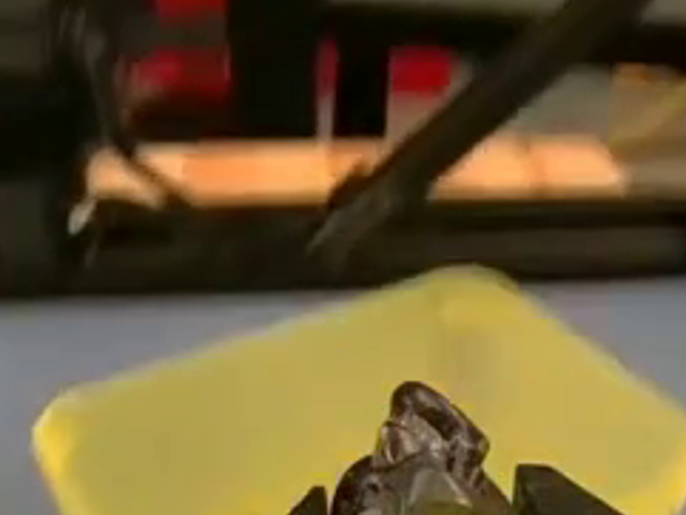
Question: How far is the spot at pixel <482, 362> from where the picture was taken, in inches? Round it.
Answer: 15 inches

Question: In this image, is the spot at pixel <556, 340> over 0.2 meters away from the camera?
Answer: yes

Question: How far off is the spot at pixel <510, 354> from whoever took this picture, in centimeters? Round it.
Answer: 36 centimeters

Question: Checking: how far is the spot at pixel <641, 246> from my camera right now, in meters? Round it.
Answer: 0.49 meters

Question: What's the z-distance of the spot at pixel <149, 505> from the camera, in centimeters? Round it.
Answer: 32 centimeters

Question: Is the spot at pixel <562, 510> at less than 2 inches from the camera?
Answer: no

